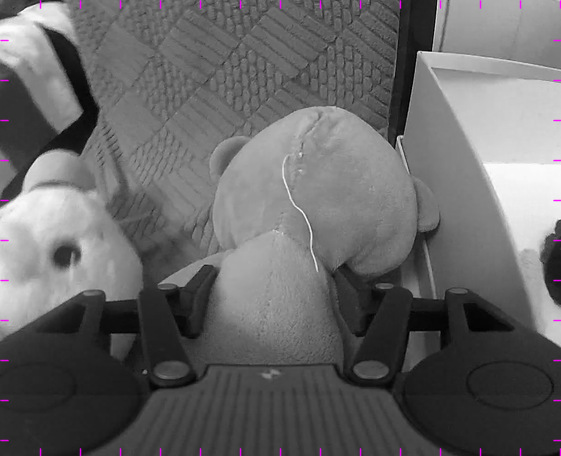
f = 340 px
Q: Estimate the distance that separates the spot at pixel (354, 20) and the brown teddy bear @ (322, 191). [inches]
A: 10.0 in
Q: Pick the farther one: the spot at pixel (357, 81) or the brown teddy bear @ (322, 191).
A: the spot at pixel (357, 81)
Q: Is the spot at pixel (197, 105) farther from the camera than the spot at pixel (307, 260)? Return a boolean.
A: true
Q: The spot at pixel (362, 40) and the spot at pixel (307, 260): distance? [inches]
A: 11.0 in
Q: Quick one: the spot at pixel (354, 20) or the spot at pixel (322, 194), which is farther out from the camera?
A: the spot at pixel (354, 20)
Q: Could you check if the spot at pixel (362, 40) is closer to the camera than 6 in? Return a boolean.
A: false
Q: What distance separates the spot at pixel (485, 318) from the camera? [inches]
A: 3.1 in
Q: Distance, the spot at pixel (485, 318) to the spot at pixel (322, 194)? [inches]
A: 2.9 in
